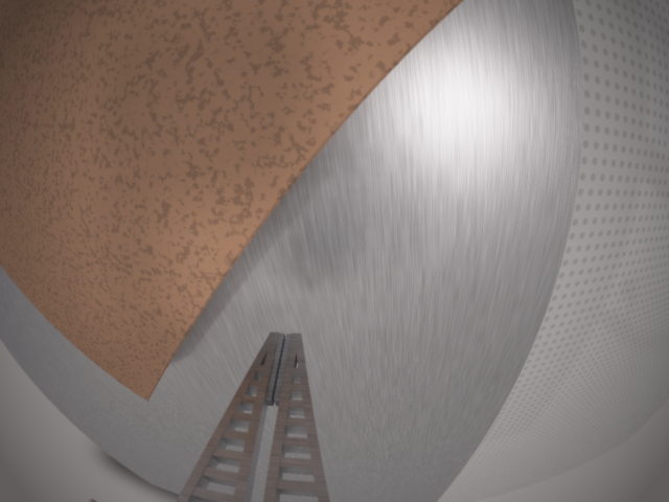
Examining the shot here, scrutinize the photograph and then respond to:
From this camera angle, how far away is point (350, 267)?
12.2cm

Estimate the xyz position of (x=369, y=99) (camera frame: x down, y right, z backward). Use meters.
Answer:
(-0.053, 0.012, -0.090)

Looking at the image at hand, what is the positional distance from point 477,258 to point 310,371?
111mm

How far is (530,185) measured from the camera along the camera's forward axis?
0.323 ft

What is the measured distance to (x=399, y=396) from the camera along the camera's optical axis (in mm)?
167

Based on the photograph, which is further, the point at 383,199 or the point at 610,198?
the point at 610,198

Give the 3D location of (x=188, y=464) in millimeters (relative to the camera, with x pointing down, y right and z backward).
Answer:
(323, -220, -310)

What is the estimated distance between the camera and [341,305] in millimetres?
133

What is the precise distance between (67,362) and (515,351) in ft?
1.413

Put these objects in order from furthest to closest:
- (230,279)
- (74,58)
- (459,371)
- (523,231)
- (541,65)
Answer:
(459,371) > (230,279) > (523,231) > (541,65) > (74,58)

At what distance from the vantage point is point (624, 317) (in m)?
0.909

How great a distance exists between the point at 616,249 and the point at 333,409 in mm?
1261

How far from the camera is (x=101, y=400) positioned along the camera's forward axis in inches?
9.51

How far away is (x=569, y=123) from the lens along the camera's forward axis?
0.083 meters

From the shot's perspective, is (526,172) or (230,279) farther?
(230,279)

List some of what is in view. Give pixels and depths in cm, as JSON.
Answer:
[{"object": "box", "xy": [167, 147], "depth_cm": 6.8}]

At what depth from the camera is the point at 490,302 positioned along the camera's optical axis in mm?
127

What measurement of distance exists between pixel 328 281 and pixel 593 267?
3.966 feet
